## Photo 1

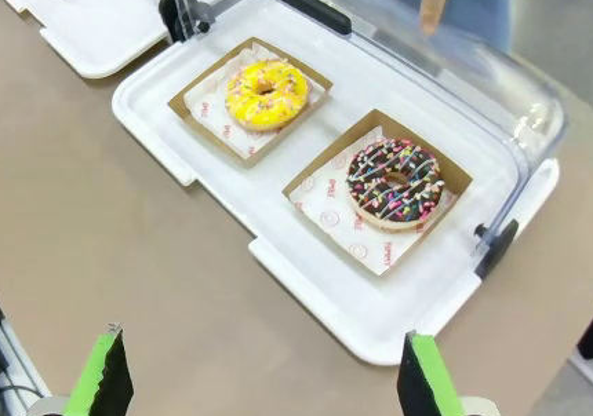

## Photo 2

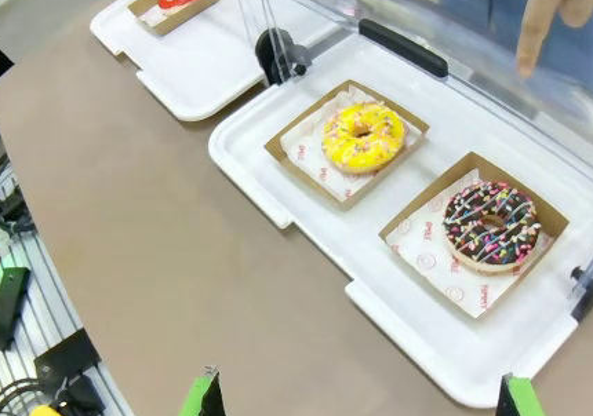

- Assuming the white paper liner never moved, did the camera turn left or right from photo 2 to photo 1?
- Right.
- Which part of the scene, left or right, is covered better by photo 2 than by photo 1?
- Left.
